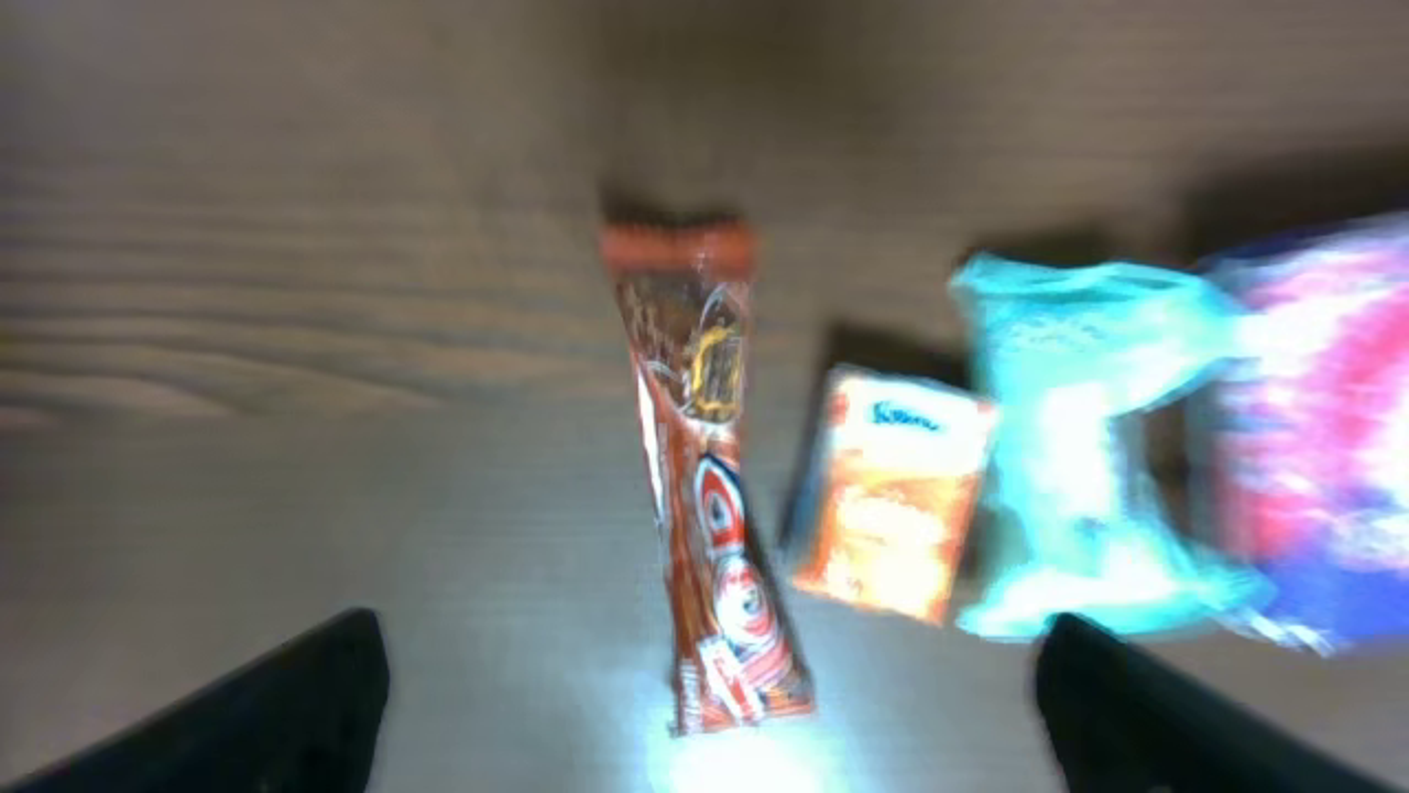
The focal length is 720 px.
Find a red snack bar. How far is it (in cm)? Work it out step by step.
Pixel: (683, 272)
Edge pixels: (675, 229), (746, 724)
Span in pixels = sqrt((746 - 675)^2 + (724 - 229)^2) = 500 px
Real span: about 17.1 cm
Distance from the camera = focal length * real span / span in pixels = 720 * 17.1 / 500 = 24.6 cm
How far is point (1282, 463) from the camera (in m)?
0.21
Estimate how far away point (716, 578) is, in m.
0.23
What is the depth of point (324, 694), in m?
0.08
